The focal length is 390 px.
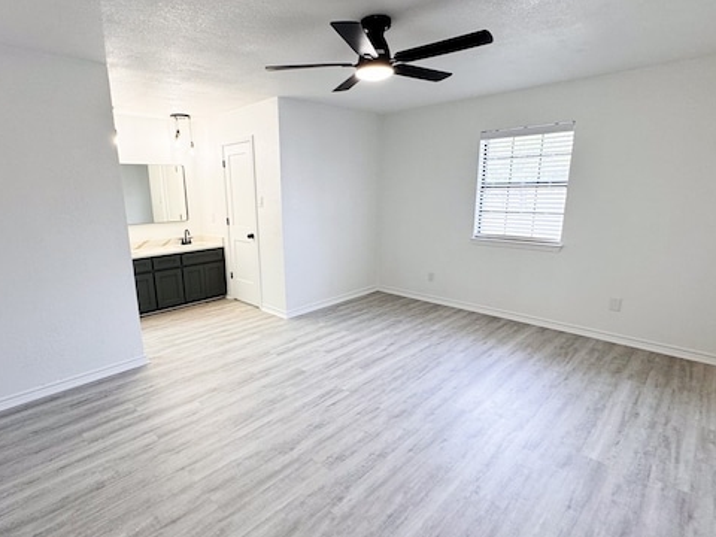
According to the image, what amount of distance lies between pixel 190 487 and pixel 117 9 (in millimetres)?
2577

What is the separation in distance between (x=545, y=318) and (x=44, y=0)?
4825 millimetres

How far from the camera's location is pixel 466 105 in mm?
4672

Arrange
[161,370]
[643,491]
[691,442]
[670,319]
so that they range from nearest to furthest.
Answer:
1. [643,491]
2. [691,442]
3. [161,370]
4. [670,319]

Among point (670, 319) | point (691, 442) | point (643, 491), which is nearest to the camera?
point (643, 491)

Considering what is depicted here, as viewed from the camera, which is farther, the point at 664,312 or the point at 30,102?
the point at 664,312

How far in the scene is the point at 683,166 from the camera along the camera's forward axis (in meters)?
3.60

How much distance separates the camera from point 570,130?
4.08m

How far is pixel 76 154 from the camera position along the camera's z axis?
268cm

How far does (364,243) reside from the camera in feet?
18.4

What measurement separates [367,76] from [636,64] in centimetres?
250

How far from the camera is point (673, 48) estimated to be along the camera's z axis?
317cm

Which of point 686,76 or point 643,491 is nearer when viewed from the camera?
point 643,491

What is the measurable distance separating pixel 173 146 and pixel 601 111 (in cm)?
487

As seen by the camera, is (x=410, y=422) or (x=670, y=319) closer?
(x=410, y=422)

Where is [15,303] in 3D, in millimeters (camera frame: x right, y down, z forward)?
(-2430, 248, 2514)

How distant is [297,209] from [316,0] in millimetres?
2639

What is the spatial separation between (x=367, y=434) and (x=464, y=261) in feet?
9.89

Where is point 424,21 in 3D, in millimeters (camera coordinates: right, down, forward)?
(374, -1480, 2448)

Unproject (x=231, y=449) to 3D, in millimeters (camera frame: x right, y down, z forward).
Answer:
(-764, 1080, 2259)

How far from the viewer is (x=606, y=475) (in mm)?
2248

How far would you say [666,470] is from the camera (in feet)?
7.56

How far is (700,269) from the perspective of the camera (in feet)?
11.9
